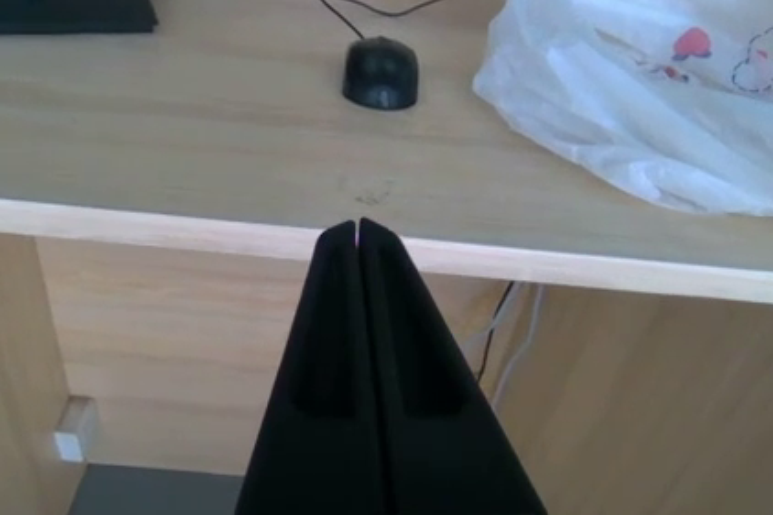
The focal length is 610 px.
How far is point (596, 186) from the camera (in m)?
0.330
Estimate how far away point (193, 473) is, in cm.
116.9
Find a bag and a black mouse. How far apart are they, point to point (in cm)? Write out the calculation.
Bag: at (647, 43), depth ≈ 48.5 cm
Black mouse: at (381, 70), depth ≈ 38.9 cm
Gap across the image ≈ 23.7 cm
Depth gap = 48.5 − 38.9 = 9.6 cm
Distance = √(gap across the image² + depth gap²) = √(23.7² + 9.6²) = 25.6 cm
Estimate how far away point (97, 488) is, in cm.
114.2
